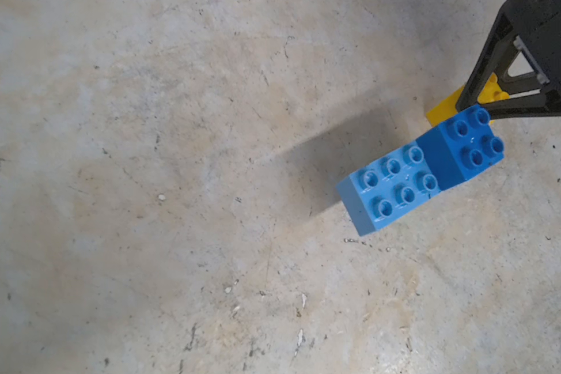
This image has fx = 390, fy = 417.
The long light blue brick located at (387, 191): how long? (in centimeters) Tell me briefly.
Around 8.5 centimetres, longest side.
Report the point-to-point distance between the dark blue brick located at (462, 148) and the long light blue brick located at (387, 191). (in centimeters) Tell me briefly.
Looks like 4.4 centimetres.
